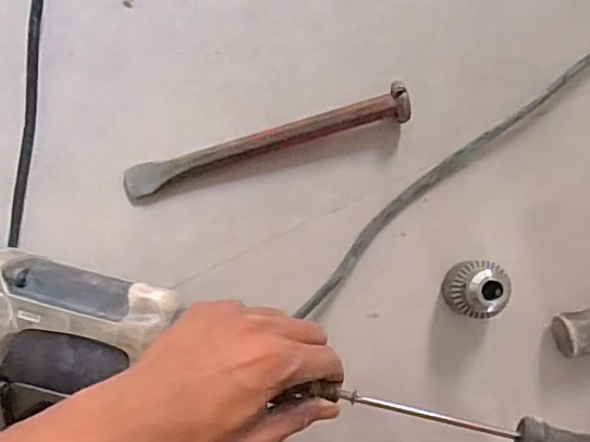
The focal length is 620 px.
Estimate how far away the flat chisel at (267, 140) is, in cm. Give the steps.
Endpoints: (124, 190), (409, 100)
Physical size ≈ 20.7 cm
Size in pixels = √((409 - 124)² + (190 - 100)²) = 299 px
Distance from the camera = focal length × physical size / size in pixels = 620 × 20.7 / 299 = 42.9 cm
